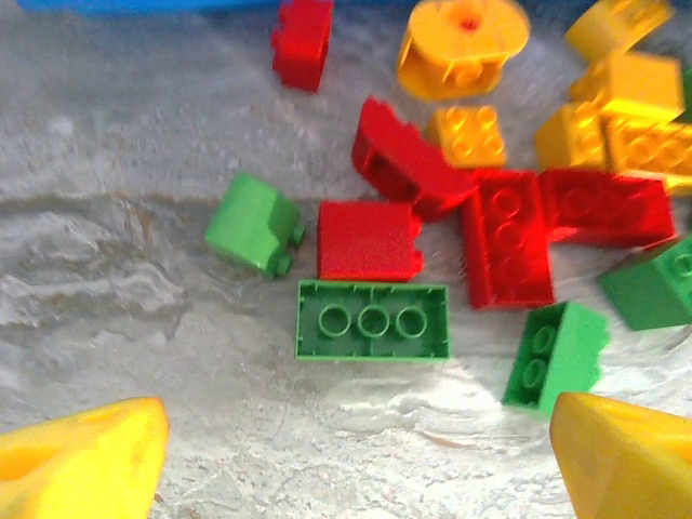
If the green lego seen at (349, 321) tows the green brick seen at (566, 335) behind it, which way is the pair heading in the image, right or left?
left
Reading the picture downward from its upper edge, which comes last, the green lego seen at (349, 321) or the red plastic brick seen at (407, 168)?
the green lego
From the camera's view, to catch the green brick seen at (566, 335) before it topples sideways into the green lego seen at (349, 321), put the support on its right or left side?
left
